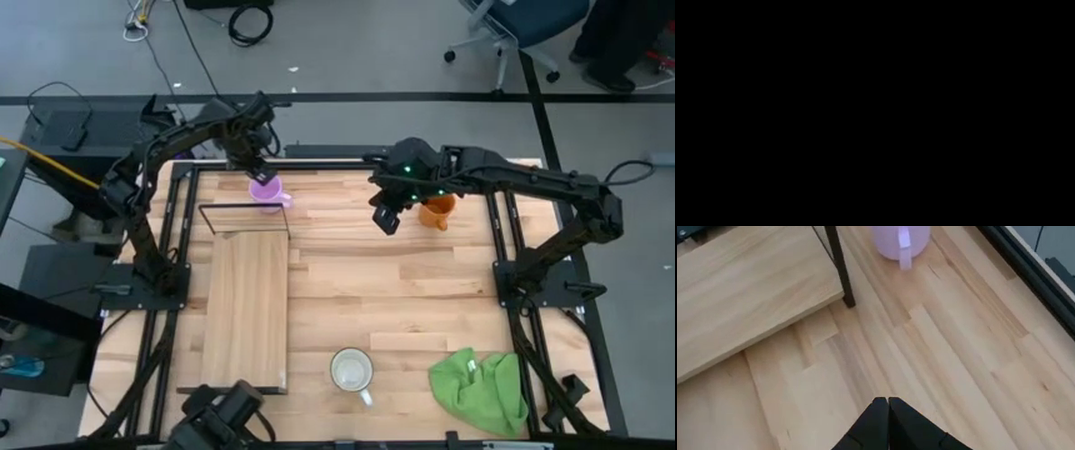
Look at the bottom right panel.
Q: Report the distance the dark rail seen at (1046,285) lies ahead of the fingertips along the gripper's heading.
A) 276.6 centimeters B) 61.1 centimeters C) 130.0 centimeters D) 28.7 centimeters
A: D) 28.7 centimeters
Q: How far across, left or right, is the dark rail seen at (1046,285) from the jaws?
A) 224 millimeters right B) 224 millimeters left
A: A) 224 millimeters right
